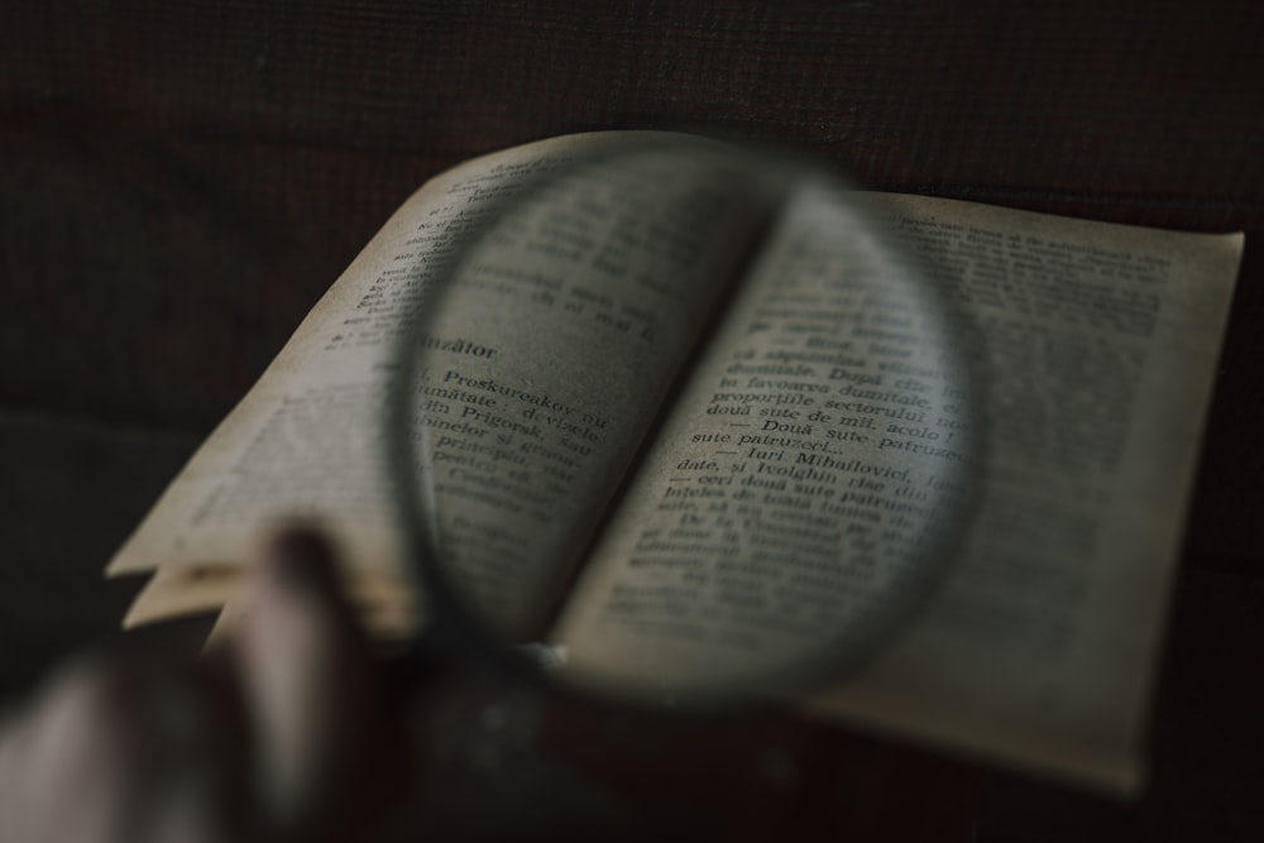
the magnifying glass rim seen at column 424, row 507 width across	90 millimeters
